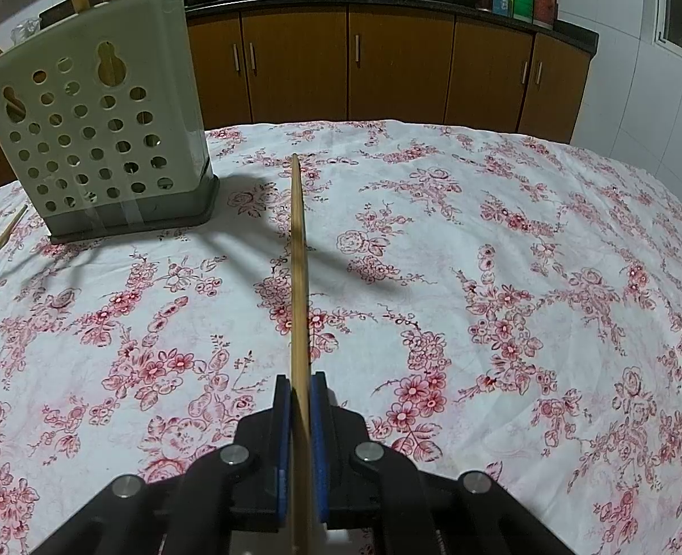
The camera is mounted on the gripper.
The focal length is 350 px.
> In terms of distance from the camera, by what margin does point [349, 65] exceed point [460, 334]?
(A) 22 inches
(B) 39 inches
(B)
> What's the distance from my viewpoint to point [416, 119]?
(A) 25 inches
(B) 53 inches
(B)
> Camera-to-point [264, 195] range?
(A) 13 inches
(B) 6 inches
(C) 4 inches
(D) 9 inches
(D)
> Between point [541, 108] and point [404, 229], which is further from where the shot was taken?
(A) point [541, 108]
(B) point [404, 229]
(A)
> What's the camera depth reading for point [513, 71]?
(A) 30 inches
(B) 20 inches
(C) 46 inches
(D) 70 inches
(C)
